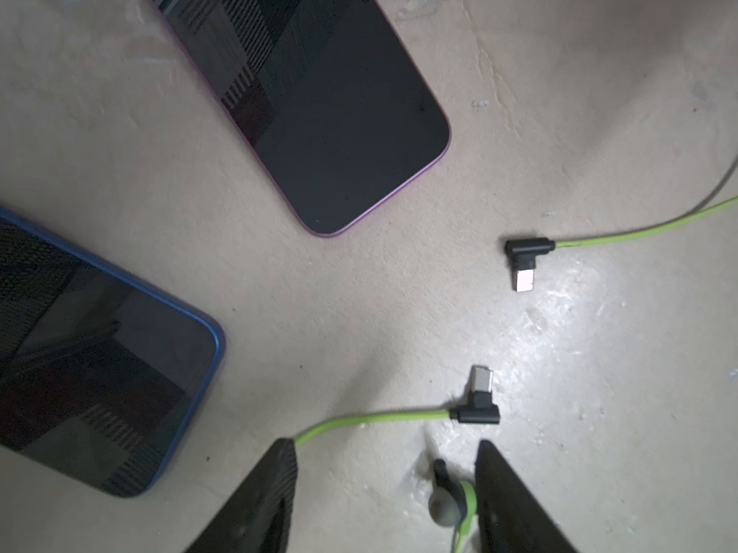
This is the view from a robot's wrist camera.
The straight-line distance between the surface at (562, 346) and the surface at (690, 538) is 0.10 meters.
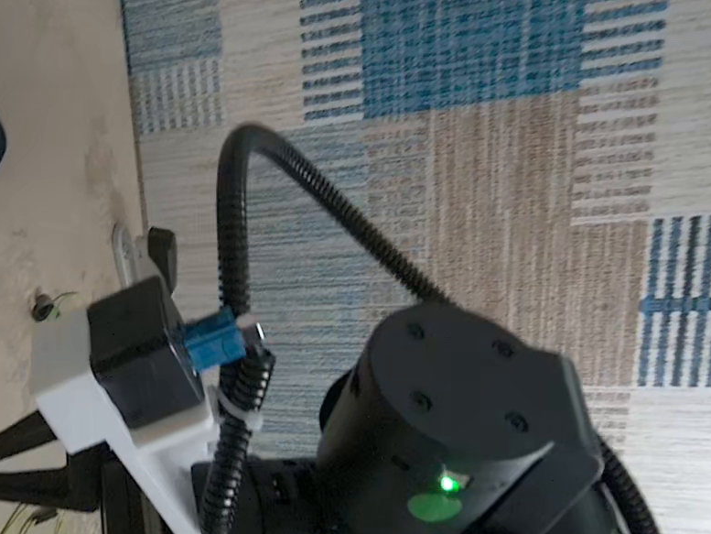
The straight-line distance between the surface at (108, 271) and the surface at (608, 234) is 0.46 meters.
